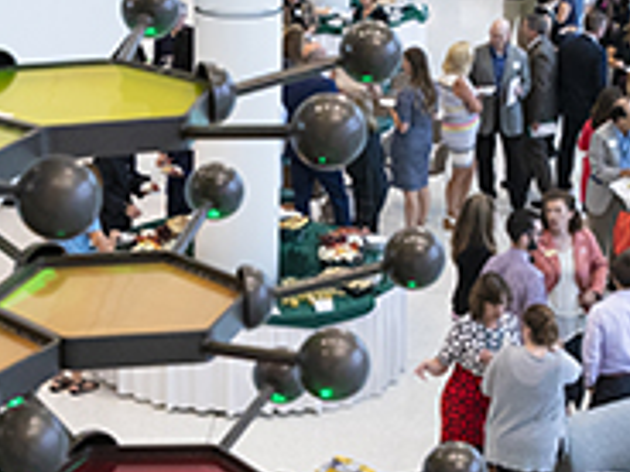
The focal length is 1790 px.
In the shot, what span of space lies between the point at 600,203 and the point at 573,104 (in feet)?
6.21

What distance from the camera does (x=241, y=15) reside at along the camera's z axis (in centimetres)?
952

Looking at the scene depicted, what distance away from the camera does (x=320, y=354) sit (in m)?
1.74

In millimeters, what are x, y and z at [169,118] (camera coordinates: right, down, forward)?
(-139, -113, 1712)

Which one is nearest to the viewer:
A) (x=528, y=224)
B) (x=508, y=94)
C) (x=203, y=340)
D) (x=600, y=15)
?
(x=203, y=340)

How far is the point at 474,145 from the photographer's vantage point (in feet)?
42.1

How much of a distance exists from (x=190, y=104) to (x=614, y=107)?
9283 mm

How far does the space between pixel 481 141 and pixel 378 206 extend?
4.04 feet

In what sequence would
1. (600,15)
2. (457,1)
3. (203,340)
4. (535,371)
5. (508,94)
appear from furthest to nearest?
1. (457,1)
2. (600,15)
3. (508,94)
4. (535,371)
5. (203,340)

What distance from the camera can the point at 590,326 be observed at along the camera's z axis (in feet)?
27.6

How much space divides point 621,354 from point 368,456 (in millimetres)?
1578

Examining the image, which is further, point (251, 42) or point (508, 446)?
point (251, 42)

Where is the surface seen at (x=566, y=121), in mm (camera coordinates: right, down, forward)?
(1802, -819, 13046)

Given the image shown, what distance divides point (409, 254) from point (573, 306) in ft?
25.4

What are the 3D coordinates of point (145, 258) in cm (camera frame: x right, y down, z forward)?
(-19, 3, 202)

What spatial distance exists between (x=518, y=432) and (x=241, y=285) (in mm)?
5965

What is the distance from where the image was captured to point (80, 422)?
957 cm

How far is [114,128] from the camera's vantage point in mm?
1699

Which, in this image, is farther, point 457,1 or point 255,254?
point 457,1

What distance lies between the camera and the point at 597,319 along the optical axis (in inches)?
330

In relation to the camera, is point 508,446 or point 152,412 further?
point 152,412

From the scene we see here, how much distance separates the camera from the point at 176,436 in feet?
31.0

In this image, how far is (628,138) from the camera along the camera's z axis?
1089 centimetres
